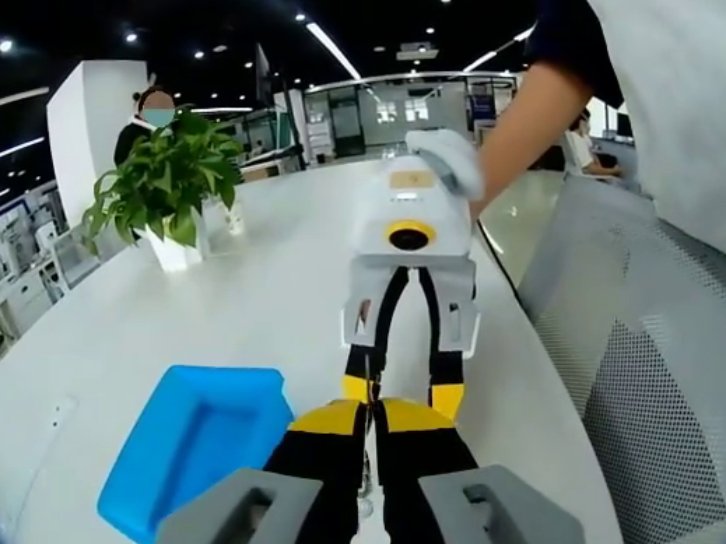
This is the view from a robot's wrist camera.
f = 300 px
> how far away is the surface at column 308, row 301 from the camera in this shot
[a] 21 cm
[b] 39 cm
[b]
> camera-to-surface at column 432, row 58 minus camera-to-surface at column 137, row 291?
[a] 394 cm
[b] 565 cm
[a]
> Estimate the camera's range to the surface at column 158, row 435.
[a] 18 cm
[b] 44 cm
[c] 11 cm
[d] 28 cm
[a]
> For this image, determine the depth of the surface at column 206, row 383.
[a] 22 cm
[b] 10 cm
[a]
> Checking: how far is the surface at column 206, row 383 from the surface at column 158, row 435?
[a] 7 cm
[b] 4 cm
[a]
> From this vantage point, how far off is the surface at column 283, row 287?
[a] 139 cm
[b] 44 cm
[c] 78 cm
[b]
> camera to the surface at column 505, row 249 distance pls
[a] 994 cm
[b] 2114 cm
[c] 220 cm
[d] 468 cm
[c]
